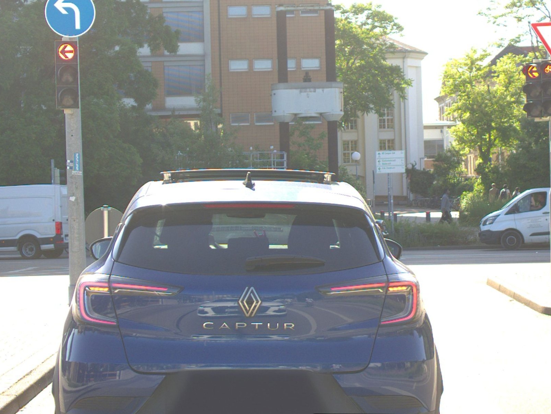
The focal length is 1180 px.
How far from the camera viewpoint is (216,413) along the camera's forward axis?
503 cm

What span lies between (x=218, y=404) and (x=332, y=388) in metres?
0.49

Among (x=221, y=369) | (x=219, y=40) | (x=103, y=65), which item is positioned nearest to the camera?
(x=221, y=369)

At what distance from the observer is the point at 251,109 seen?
3144 inches

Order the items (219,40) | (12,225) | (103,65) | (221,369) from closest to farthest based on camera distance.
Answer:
1. (221,369)
2. (12,225)
3. (103,65)
4. (219,40)

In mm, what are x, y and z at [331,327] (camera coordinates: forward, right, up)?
(5009, 238, -508)

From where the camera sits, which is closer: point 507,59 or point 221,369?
point 221,369

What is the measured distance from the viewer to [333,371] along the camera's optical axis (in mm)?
4981

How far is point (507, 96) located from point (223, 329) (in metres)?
72.9

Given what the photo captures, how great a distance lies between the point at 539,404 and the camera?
8.28 meters

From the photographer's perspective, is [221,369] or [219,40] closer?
[221,369]

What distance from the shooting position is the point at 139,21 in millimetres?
60658

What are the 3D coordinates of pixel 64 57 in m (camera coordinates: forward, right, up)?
(52.32, -9.36, 6.59)

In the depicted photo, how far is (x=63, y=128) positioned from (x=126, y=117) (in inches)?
118

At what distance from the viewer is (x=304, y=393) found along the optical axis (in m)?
5.09

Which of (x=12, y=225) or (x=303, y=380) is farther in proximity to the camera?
(x=12, y=225)

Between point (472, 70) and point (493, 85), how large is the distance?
172 cm

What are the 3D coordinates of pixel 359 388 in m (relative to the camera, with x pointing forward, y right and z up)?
(4.97, 0.36, -0.76)

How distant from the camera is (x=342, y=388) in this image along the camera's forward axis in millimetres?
4978

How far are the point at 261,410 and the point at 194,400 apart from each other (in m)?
0.29

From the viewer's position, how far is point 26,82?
5379 centimetres

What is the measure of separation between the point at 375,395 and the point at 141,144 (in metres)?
51.0

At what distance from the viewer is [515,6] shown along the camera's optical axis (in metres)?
69.8
